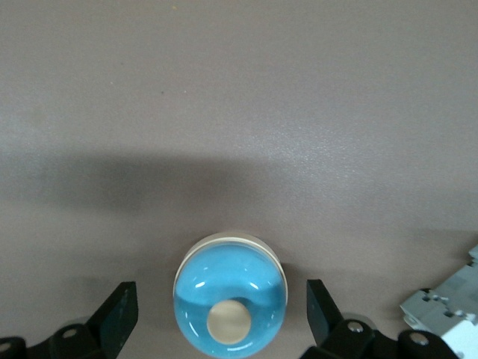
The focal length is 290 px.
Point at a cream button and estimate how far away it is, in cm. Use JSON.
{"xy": [230, 304], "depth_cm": 13.0}
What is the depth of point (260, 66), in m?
0.165
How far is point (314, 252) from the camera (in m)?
0.170
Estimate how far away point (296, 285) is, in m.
0.171
